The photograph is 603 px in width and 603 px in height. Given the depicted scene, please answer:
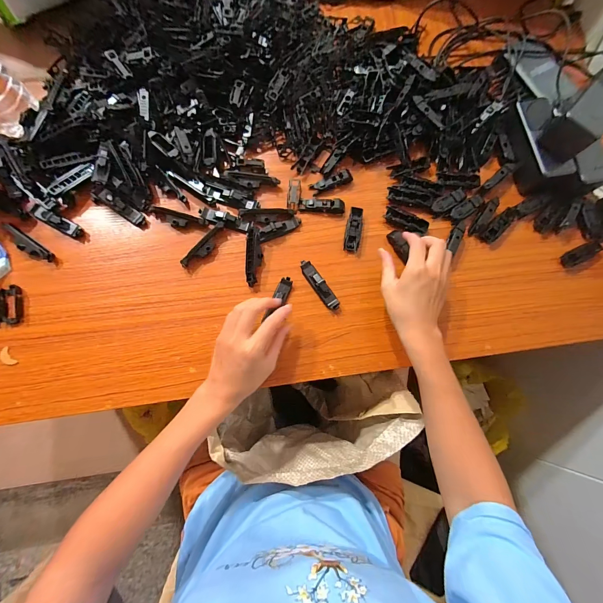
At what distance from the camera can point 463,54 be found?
0.525 m

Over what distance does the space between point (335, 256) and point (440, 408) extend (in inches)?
9.21

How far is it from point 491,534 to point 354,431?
272 millimetres

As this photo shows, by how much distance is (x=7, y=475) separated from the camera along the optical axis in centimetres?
94.3

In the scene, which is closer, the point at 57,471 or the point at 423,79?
the point at 423,79

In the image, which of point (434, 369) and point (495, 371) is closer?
point (434, 369)

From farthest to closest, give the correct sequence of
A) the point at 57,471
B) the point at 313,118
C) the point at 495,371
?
the point at 57,471 > the point at 495,371 > the point at 313,118

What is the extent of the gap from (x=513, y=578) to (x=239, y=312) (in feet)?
1.083

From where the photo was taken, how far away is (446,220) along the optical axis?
455 millimetres

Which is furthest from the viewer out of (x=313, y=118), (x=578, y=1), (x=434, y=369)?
(x=578, y=1)

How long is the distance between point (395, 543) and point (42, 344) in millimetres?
580

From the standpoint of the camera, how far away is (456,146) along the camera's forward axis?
45.9 cm

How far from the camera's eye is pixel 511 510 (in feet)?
0.933

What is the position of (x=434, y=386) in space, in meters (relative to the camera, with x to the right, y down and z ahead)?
(0.151, 0.097, 0.341)

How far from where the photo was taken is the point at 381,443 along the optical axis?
1.370 feet

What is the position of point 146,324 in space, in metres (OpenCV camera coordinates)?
(-0.207, 0.031, 0.398)

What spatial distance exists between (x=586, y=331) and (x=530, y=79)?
415 millimetres

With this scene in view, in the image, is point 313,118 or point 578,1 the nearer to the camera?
point 313,118

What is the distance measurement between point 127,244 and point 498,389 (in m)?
0.905

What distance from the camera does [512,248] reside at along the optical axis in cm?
45.2

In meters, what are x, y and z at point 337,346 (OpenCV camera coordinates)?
(0.049, 0.062, 0.407)

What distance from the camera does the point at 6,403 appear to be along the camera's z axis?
36.7 centimetres

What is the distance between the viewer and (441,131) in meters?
0.451
